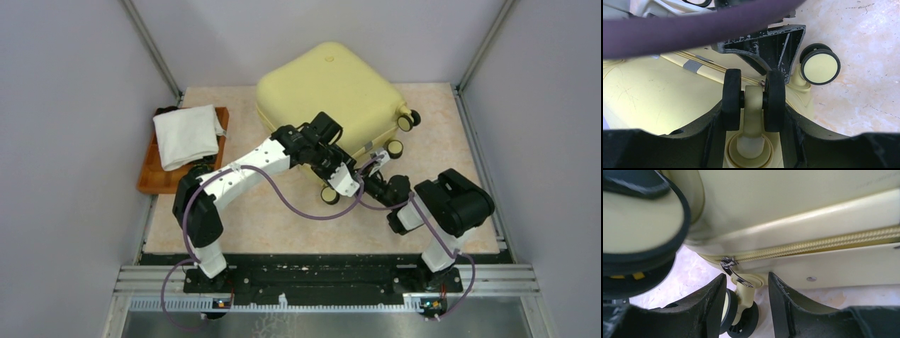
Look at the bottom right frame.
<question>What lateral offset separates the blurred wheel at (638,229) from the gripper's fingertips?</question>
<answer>4.2cm to the left, roughly.</answer>
